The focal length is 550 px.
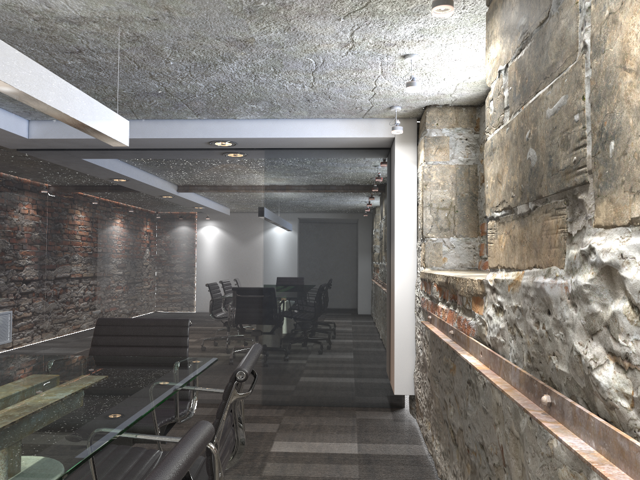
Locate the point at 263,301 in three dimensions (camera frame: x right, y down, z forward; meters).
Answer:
(-0.44, 0.48, 4.34)

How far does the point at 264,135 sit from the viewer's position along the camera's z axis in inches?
157

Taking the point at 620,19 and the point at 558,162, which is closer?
the point at 620,19

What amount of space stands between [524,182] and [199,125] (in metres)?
2.97

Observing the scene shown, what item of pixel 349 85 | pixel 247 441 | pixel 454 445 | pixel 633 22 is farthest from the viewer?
pixel 247 441

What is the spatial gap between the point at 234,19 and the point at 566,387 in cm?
193

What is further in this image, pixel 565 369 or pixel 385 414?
pixel 385 414

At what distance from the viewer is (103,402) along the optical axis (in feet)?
5.37

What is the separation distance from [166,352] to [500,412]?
163 centimetres

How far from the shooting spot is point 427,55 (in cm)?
274

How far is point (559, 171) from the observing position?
1.26 metres

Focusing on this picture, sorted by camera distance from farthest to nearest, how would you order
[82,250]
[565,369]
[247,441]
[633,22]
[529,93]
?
[82,250] → [247,441] → [529,93] → [565,369] → [633,22]

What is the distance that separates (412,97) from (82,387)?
2.53m

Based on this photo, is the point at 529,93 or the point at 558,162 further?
the point at 529,93

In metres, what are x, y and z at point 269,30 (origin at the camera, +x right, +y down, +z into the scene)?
(-0.23, -0.93, 2.46)

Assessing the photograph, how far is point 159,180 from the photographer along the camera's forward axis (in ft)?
14.6

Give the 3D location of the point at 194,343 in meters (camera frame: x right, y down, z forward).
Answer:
(-0.99, 0.82, 4.38)

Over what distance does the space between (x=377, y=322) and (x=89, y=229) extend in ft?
7.95

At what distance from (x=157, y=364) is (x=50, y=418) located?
2.49ft

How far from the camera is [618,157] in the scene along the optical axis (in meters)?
1.00

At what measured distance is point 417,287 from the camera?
3793 mm

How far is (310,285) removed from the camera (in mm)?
4325

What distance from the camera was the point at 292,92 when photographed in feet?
11.0
